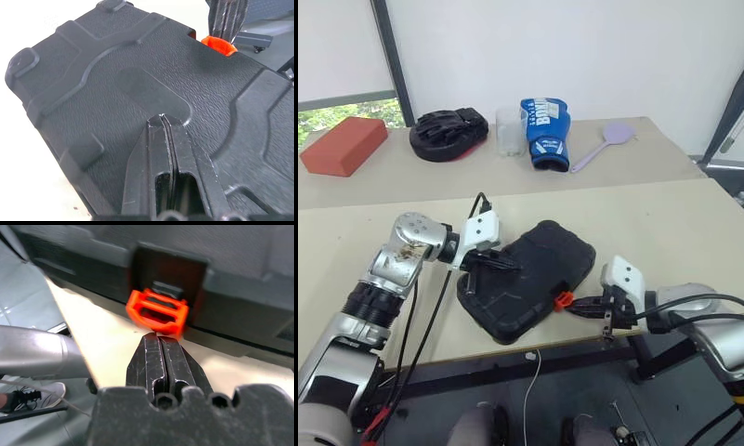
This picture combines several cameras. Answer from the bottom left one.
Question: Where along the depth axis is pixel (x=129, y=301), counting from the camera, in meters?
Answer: 0.08 m

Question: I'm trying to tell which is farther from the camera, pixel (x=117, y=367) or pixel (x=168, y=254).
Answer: Pixel (x=117, y=367)

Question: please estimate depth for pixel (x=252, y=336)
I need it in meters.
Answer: 0.08 m

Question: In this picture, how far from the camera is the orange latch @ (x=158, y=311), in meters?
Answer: 0.08 m

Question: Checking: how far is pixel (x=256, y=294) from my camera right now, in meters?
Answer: 0.07 m

